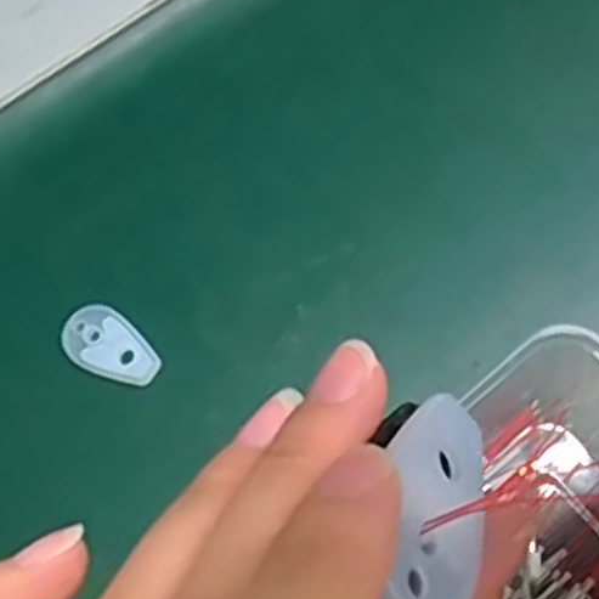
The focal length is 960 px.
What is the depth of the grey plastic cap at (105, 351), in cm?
33.5
